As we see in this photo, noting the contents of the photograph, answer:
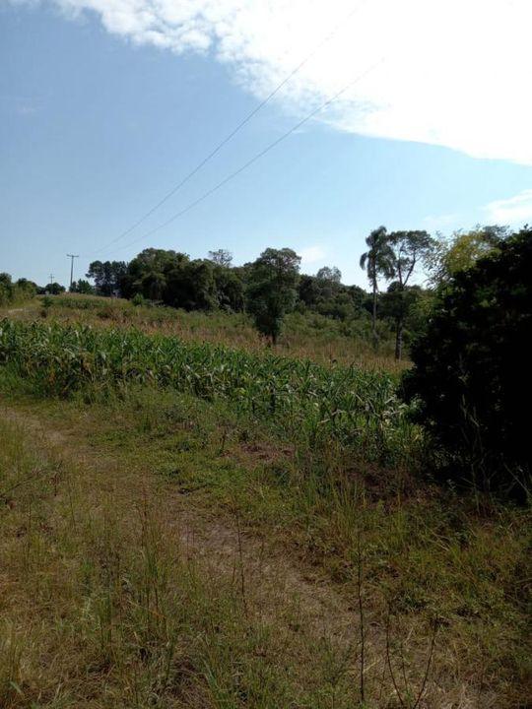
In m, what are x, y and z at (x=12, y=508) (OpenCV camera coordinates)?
(-1.97, 1.20, 3.61)

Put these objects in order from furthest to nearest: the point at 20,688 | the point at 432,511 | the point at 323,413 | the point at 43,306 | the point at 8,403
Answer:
the point at 43,306
the point at 8,403
the point at 323,413
the point at 432,511
the point at 20,688

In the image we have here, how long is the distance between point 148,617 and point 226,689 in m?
0.57

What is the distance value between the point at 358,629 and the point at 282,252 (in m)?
29.4

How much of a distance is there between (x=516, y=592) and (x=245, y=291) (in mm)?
31097

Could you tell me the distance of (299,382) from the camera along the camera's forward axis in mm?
8219

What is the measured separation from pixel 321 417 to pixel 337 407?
66 centimetres

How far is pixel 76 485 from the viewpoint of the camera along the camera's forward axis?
13.4 ft

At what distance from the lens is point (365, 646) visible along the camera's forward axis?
2291 millimetres

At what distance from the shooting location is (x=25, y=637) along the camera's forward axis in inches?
84.4

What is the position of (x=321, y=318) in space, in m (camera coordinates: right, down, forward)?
(5.34, -3.45, 44.47)

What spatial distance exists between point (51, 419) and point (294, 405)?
144 inches

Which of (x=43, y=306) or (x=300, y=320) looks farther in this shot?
(x=300, y=320)

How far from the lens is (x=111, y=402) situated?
7.32 metres

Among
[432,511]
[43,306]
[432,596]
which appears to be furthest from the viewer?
[43,306]

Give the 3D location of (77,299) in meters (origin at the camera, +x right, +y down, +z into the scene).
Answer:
(-16.50, -4.78, 40.56)

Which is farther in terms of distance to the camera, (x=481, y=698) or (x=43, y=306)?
(x=43, y=306)

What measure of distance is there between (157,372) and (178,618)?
6321 millimetres

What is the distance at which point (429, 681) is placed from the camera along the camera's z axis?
81.7 inches

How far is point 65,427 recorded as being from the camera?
6.57m

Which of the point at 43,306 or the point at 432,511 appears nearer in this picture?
the point at 432,511

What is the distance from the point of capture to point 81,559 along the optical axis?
112 inches

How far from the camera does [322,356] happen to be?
12.9 m
